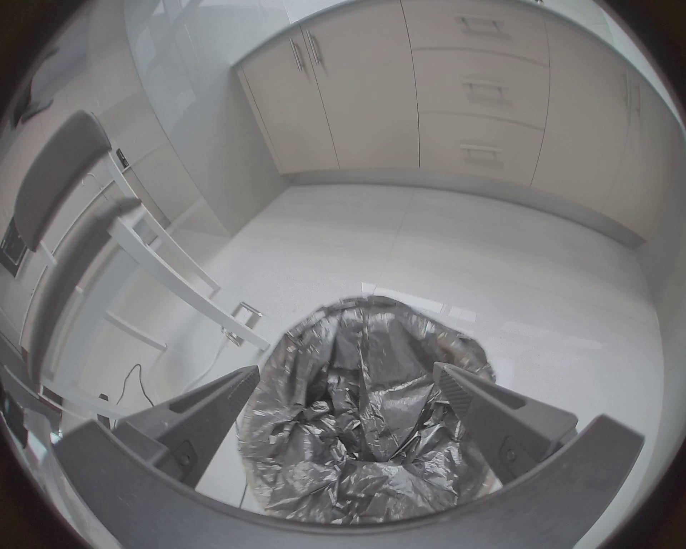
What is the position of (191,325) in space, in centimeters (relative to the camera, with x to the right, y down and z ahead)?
(-56.0, 18.6, 54.8)

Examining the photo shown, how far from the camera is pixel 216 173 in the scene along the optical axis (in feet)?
2.21

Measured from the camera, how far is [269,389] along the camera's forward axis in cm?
15.2

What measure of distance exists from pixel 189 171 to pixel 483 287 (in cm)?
112.0

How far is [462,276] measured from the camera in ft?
1.48

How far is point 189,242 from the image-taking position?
1.00 metres

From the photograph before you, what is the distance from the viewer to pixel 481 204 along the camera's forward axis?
24.32 inches

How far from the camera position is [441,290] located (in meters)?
0.44

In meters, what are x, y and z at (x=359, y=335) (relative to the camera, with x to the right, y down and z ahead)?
(0.015, 0.055, 0.162)

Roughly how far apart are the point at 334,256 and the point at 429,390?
504 millimetres

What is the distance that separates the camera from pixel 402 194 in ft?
2.49

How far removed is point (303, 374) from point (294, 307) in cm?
37.2

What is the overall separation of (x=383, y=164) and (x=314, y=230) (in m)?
0.41

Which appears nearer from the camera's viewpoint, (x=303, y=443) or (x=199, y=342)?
(x=303, y=443)

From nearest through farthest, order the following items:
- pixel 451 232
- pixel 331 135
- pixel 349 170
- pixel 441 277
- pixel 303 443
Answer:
1. pixel 303 443
2. pixel 441 277
3. pixel 451 232
4. pixel 331 135
5. pixel 349 170

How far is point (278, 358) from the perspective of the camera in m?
0.17

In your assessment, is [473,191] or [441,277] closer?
[441,277]

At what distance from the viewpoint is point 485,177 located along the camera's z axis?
544 millimetres

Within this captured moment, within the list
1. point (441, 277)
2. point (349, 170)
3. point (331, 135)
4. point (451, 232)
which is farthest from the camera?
point (349, 170)

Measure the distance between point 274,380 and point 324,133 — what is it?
905 mm

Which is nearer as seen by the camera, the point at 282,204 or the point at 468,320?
the point at 468,320

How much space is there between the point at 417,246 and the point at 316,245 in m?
0.35

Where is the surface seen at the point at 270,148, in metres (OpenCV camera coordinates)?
(-0.405, -0.695, 0.863)
